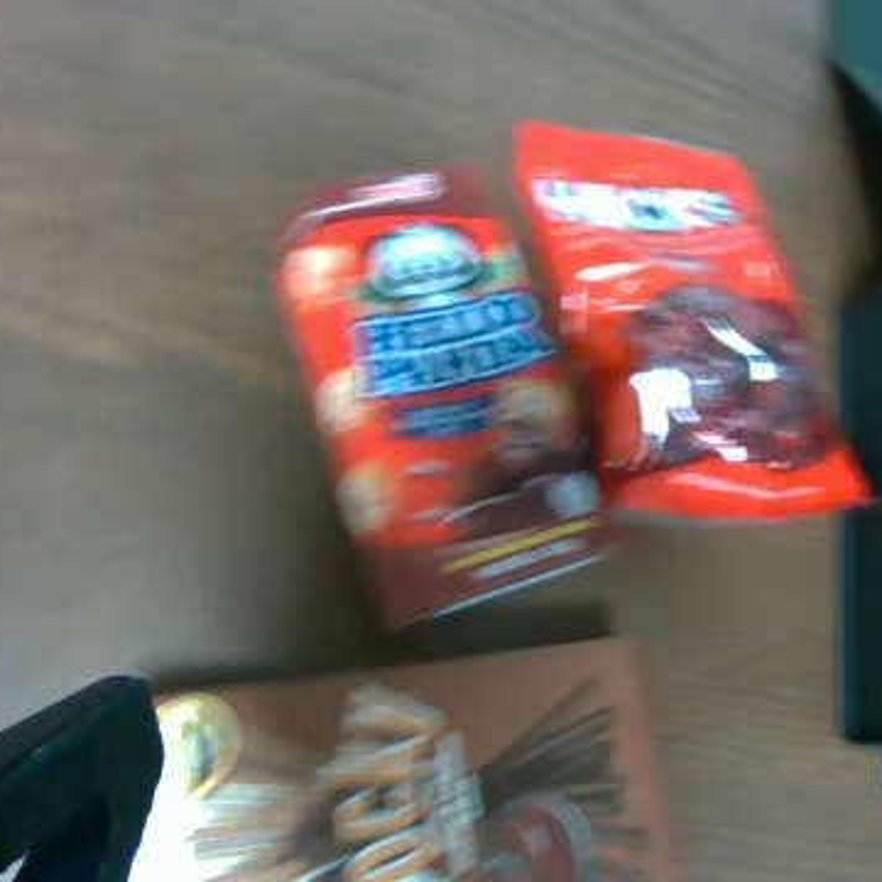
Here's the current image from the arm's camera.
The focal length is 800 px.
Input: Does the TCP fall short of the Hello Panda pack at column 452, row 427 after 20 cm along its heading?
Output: nope
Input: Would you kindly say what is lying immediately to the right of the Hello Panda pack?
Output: A shiny red snack bag
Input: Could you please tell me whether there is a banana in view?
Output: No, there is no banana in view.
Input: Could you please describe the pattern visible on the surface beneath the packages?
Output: The surface has a streaky wood-grain pattern.
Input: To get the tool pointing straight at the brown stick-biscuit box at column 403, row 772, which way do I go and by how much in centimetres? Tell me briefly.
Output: Approximately 3.1 cm left and 10.6 cm down.
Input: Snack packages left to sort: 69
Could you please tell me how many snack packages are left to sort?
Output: 69 packages
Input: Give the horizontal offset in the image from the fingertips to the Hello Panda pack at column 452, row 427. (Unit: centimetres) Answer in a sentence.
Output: That's 1.9 cm left.
